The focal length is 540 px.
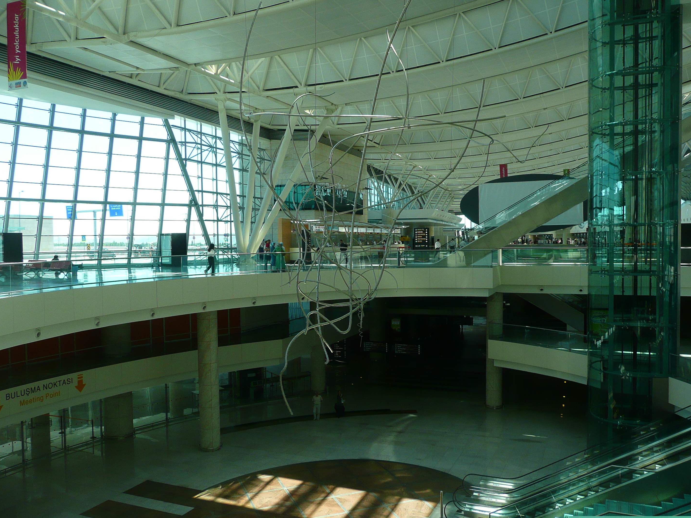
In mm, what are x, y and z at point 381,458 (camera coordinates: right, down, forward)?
(1094, 6139, 16512)

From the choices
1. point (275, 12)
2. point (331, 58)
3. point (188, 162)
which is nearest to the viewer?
point (275, 12)

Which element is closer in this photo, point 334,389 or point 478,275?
point 478,275

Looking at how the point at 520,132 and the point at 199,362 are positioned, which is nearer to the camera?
the point at 199,362

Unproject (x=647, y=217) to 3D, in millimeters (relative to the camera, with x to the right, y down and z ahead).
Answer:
(6425, -892, 11334)

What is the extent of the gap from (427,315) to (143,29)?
23.7 meters

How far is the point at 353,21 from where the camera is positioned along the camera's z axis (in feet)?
56.0

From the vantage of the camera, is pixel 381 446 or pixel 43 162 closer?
pixel 381 446

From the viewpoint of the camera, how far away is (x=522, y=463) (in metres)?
15.9

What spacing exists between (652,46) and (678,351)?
6.58m

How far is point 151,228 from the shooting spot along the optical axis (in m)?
28.1

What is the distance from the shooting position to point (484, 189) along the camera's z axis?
26.0 meters

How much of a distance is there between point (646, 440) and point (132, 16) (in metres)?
18.5

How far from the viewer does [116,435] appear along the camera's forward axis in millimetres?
19797

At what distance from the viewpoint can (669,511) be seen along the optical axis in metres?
8.48

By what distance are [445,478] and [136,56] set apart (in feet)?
61.1

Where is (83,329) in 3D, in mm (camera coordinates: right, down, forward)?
(-6365, 1719, 13225)

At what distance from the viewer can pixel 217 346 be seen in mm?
18404

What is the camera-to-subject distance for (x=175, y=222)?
29.3 m

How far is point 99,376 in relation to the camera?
16971 millimetres

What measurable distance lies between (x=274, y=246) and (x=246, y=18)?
13419mm

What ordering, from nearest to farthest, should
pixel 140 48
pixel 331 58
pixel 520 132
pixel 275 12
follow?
pixel 275 12, pixel 140 48, pixel 331 58, pixel 520 132

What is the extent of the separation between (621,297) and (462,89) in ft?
66.9
